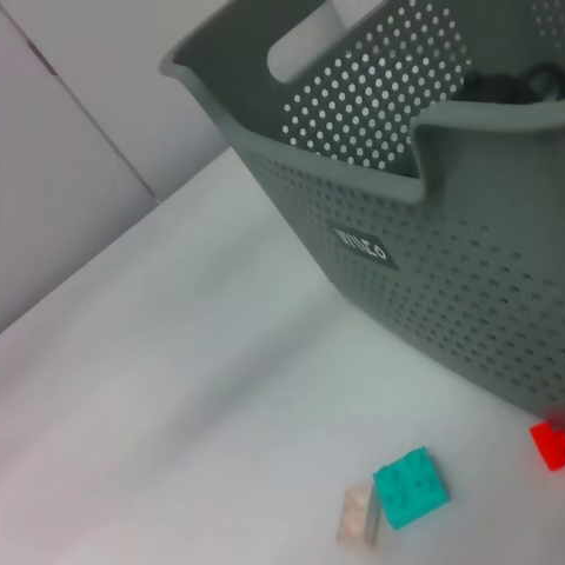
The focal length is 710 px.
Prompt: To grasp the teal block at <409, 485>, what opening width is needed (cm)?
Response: Somewhere near 3.1 cm.

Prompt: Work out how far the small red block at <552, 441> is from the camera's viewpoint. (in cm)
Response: It's roughly 33.0 cm from the lens.

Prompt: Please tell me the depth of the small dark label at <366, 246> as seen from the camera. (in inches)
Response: Close to 13.6 in.

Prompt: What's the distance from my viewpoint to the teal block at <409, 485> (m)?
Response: Its depth is about 0.356 m.

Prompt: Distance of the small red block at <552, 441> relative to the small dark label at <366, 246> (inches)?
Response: Best guess: 4.9 in.

